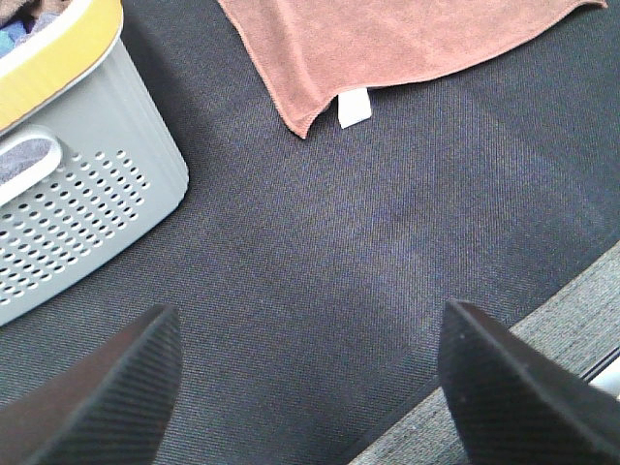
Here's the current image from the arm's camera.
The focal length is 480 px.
The camera is separated from the towel at (387, 44) by 45cm.
In the photo, the towel at (387, 44) is found to the right of the gripper.
